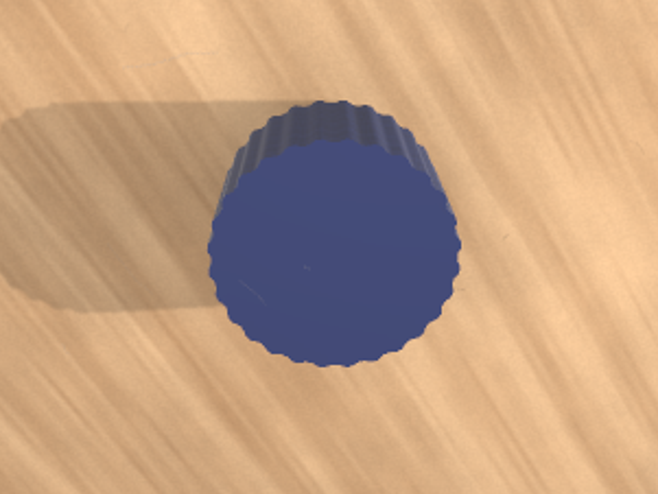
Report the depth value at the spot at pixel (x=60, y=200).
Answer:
17.4 cm
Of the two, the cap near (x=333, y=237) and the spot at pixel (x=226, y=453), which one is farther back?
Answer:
the spot at pixel (x=226, y=453)
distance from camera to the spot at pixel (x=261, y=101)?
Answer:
16.4 cm
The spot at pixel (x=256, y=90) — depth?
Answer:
16.3 cm
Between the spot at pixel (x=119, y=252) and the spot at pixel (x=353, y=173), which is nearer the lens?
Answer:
the spot at pixel (x=353, y=173)
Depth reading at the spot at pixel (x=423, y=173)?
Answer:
14.4 cm
